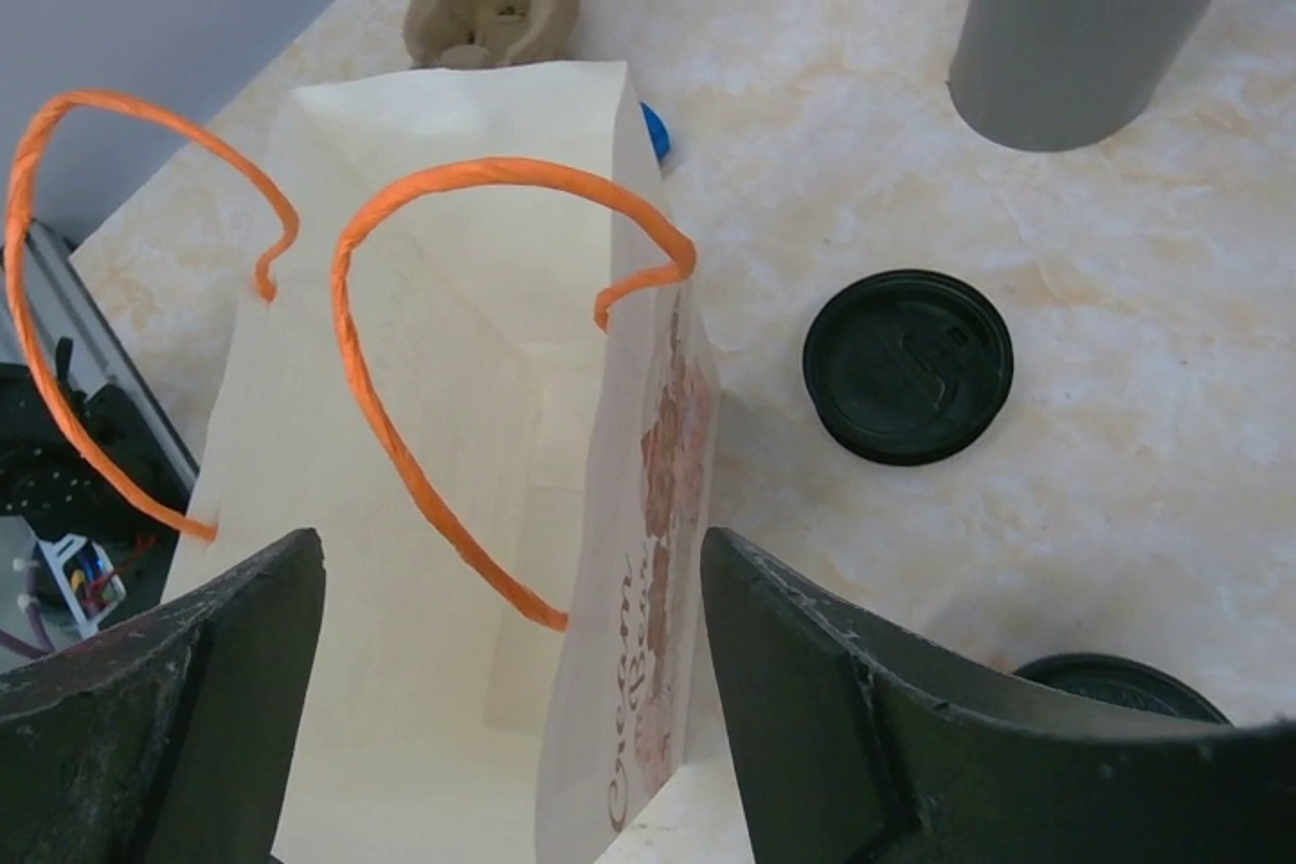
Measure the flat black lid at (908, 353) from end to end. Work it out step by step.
Real size: about 9.6 cm
Opposite edges: (908, 270), (908, 465)
Size in the image = 465 - 270 = 195 px
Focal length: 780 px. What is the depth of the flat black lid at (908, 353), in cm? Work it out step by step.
Depth = focal length * real size / size in the image = 780 * 9.6 / 195 = 38.4 cm
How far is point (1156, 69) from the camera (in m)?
0.389
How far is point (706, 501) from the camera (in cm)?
43.3
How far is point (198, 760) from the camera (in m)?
0.090
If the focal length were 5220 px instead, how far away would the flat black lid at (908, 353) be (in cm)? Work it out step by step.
Depth = focal length * real size / size in the image = 5220 * 9.6 / 195 = 257.0 cm
